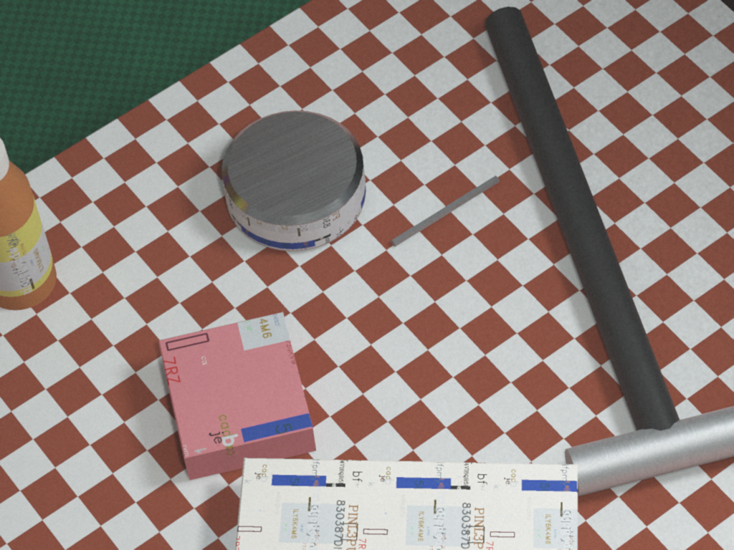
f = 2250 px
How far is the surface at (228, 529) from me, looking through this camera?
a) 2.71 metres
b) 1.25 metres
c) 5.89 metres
b
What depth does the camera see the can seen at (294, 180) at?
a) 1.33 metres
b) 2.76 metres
a
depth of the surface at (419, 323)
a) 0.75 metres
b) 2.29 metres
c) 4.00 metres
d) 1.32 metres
d
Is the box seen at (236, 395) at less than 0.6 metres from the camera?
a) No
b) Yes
a
